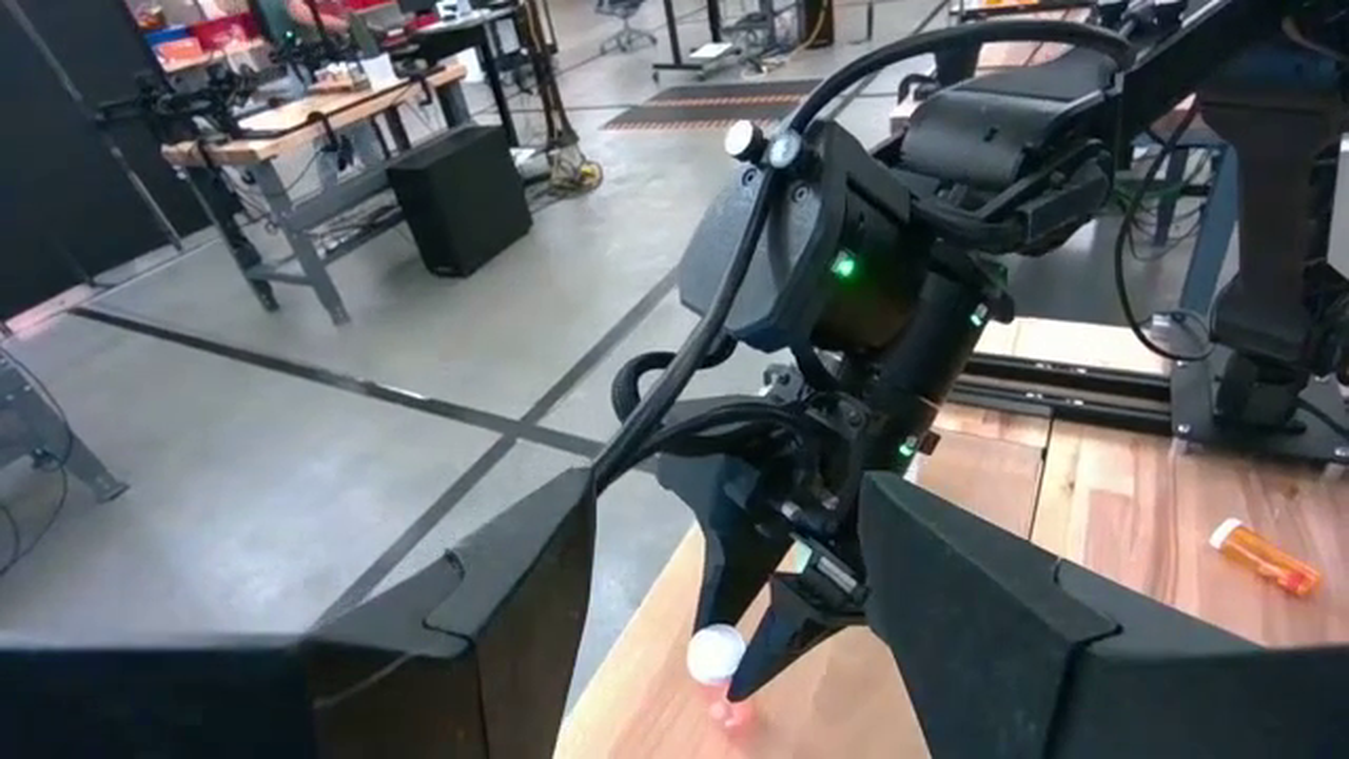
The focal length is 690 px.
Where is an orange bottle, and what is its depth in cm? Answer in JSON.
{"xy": [1234, 538], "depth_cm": 51.8}
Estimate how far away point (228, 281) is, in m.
3.76
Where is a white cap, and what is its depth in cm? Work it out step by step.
Position in the image: (713, 656)
Edge pixels: (716, 625), (716, 684)
Size in pixels = 684 − 625 = 59 px
True size ≈ 2.5 cm
Distance = focal length × true size ÷ size in pixels = 690 × 2.5 ÷ 59 = 29.2 cm
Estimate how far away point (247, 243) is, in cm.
322.7
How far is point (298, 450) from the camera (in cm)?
236.6
